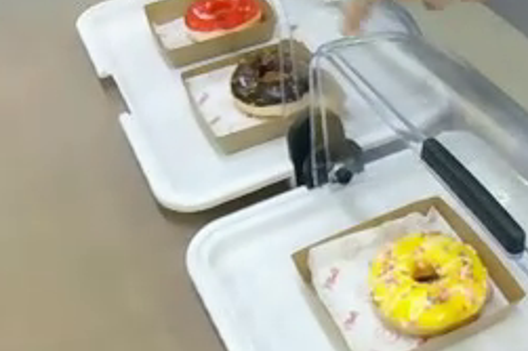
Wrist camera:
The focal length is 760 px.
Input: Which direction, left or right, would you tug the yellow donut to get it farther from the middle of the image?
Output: Right.
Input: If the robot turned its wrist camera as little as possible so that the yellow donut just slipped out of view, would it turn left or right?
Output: Left.
